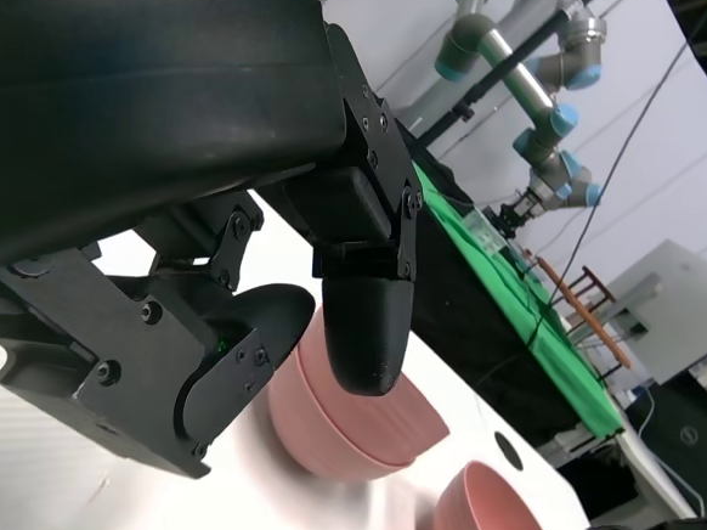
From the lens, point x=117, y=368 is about 8.0 cm away.
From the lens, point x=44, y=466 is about 19.6 cm away.
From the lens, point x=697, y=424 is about 129.3 cm away.
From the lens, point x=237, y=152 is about 7.2 cm away.
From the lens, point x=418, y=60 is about 204.4 cm away.
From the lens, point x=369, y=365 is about 13.6 cm away.
